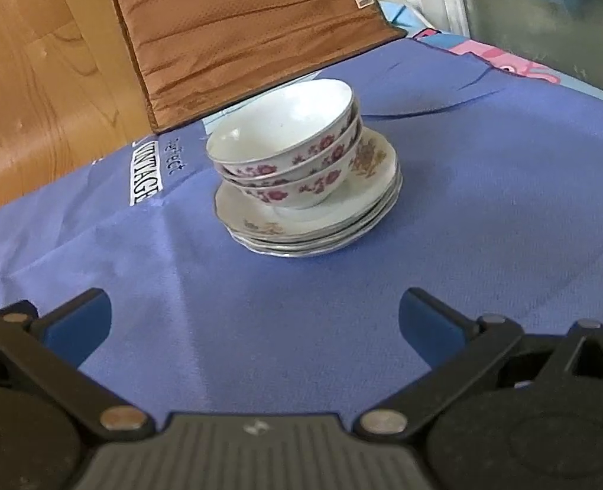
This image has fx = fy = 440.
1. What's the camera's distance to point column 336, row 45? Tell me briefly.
About 57.7cm.
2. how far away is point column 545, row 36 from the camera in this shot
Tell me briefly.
Around 49.1cm.
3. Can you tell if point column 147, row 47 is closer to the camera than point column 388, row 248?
no
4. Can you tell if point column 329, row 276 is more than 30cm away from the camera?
no
